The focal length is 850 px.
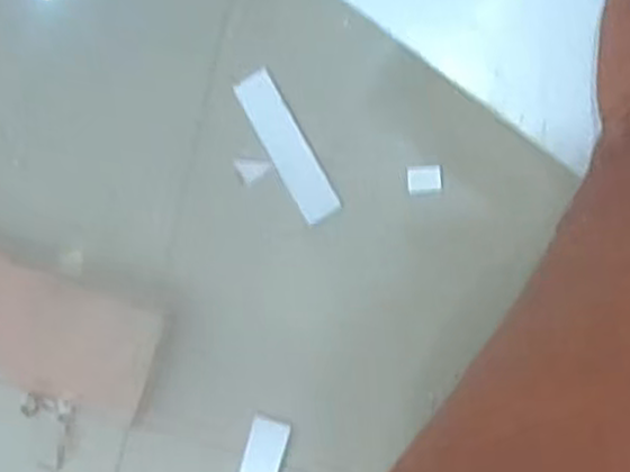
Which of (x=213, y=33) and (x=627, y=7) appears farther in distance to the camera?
(x=213, y=33)

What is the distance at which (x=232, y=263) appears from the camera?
0.590m

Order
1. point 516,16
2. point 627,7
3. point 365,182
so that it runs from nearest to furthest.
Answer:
point 627,7 → point 516,16 → point 365,182

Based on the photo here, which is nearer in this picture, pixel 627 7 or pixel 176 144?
pixel 627 7

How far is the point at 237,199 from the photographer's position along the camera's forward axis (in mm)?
585

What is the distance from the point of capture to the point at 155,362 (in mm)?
605

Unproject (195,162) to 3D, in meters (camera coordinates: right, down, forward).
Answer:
(-0.083, -0.051, 0.591)

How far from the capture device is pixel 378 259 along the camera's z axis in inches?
22.67

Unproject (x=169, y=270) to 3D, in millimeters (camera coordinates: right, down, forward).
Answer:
(-102, 24, 600)

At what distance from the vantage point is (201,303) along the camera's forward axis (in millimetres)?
597

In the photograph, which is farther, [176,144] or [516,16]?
[176,144]

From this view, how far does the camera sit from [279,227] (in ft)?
1.904

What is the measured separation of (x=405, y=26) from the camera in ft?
0.910

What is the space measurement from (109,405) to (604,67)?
458 millimetres

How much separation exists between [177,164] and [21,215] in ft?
0.384

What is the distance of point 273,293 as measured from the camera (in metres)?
0.585

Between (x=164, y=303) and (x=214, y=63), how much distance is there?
6.72 inches

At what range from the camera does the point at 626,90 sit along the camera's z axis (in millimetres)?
243

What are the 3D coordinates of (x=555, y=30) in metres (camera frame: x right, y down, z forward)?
(0.080, -0.069, 0.282)

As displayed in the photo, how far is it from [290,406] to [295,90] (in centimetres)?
21.6

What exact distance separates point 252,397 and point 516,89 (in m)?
0.376

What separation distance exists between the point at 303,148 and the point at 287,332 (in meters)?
0.126

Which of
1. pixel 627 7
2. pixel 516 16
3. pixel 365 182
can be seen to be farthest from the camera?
pixel 365 182
